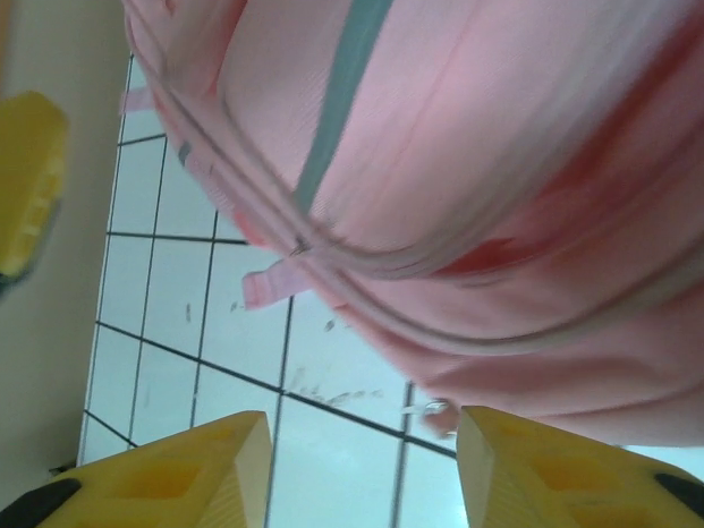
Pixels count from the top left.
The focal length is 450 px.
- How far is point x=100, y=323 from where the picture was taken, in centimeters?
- 49.1 centimeters, roughly.
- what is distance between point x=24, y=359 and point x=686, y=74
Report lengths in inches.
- Roughly 24.4 inches in a straight line.
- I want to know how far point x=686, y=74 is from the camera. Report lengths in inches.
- 4.2 inches, roughly.
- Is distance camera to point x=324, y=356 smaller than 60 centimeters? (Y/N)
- Y
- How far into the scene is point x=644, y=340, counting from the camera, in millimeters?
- Close to 128 millimeters.
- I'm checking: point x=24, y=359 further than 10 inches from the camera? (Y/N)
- Y
